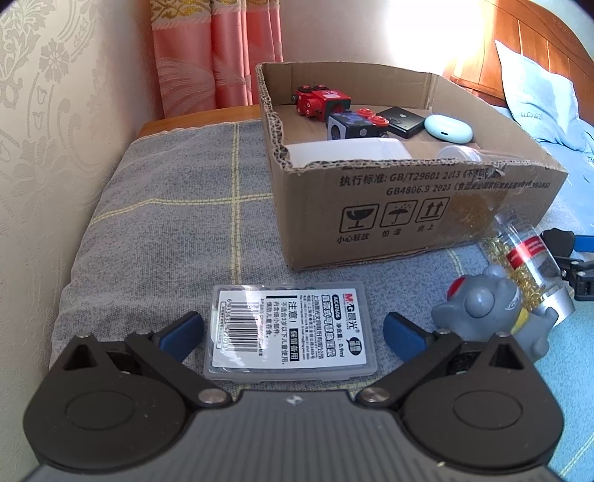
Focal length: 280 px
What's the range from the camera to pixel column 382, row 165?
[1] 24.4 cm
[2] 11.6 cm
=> 2
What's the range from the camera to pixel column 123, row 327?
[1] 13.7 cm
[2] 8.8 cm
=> 1
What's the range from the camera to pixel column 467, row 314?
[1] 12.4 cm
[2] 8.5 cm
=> 1
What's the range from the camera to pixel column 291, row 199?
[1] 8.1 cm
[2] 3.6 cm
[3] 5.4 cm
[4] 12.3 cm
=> 4
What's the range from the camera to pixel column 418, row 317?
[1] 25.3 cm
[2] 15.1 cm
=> 2
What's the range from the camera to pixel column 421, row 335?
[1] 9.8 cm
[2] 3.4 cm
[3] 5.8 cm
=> 1
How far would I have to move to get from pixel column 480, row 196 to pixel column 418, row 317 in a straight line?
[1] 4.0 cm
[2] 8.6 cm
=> 2
